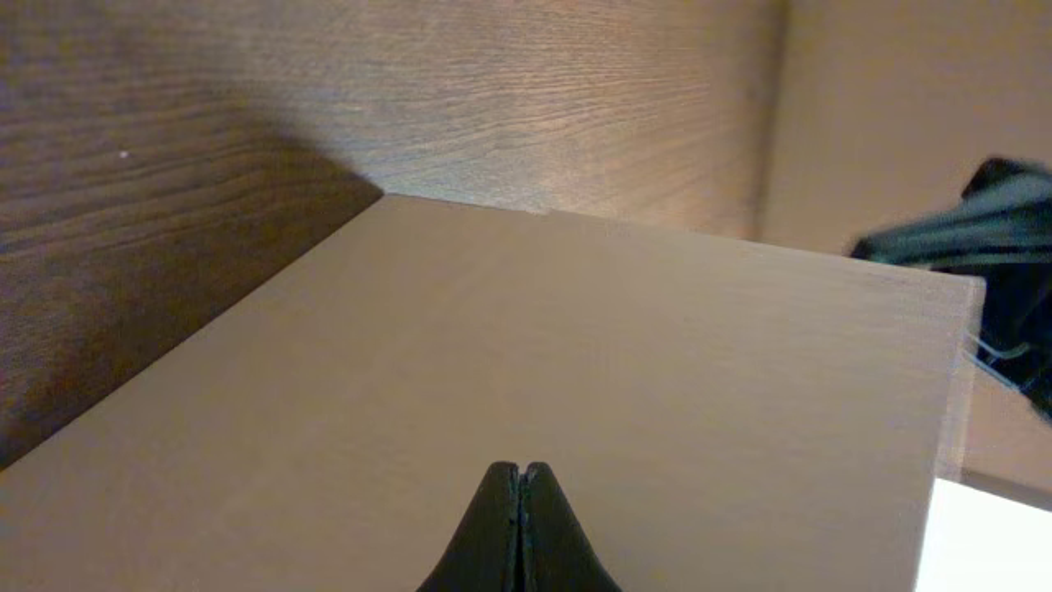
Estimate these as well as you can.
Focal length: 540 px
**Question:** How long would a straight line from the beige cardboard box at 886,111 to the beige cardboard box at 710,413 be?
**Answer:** 81.5 centimeters

